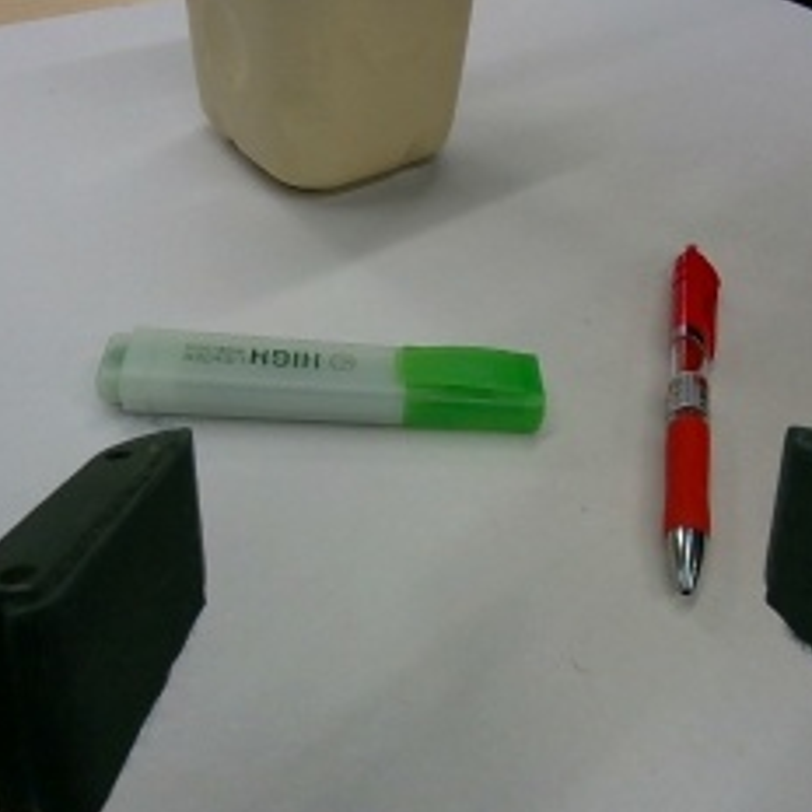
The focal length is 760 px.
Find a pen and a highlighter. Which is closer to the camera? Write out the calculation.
Pen: at (691, 281), depth: about 26.1 cm
Highlighter: at (197, 372), depth: about 20.2 cm
Comparison: 20.2 < 26.1
Closer: highlighter
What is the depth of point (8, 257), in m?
0.246
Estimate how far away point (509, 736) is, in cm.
16.0
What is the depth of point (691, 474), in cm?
20.2
